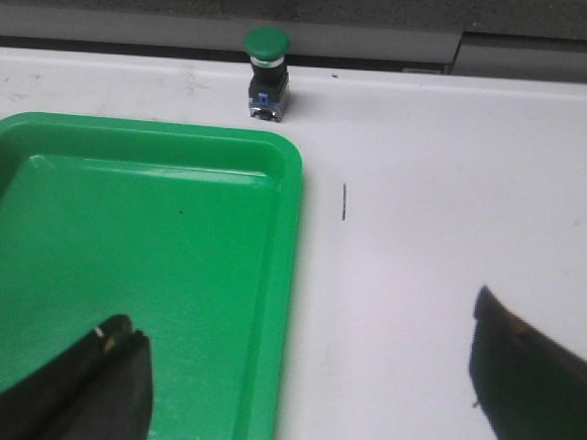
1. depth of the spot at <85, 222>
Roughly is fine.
39cm
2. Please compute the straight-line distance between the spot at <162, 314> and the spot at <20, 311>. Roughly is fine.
10cm
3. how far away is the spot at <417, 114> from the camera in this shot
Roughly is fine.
47cm
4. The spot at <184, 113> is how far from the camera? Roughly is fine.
46cm
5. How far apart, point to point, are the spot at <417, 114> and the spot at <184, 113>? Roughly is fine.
22cm
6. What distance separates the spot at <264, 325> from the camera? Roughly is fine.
32cm
